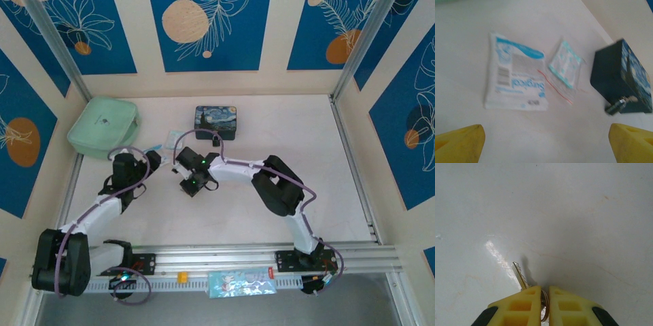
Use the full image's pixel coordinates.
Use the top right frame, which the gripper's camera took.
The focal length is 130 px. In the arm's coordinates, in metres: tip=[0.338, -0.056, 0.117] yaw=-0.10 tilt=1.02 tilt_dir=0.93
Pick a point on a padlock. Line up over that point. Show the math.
Padlock: at (619, 105)
Where the gripper would land: (495, 130)
Offset right in the image ≈ 0.280 m
Offset up in the image ≈ 0.055 m
Image right, in the arm's axes = (cos(yaw), sin(yaw)) = (cos(-0.10), sin(-0.10)) = (0.995, -0.100)
Image up, in the arm's axes = (-sin(yaw), cos(yaw)) = (0.100, 0.995)
Move = offset right × image right + offset up × image up = 0.280 × (0.995, -0.100) + 0.055 × (0.100, 0.995) = (0.284, 0.027) m
Target = tip + move = (0.338, -0.056) + (0.284, 0.027) = (0.622, -0.029) m
Distance to move = √(0.284² + 0.027²) = 0.285 m
Already lined up (within 0.02 m)? 0.285 ≥ 0.02, so no
